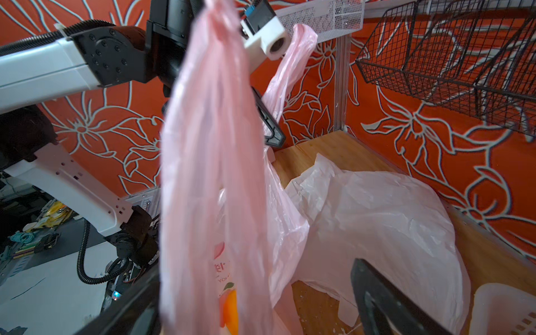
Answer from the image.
Input: Please estimate the fingertips' distance from the white bag at (377, 215). Report lengths in inches. No need to be exact.
Output: 17in
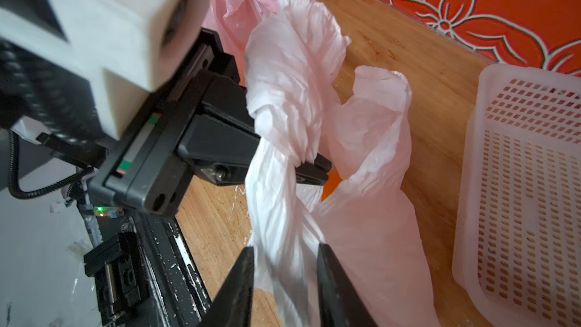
Input: Please estimate the fingertips' distance from the pale perforated plastic basket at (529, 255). Report lengths in inches. No need to be exact.
Output: 17in
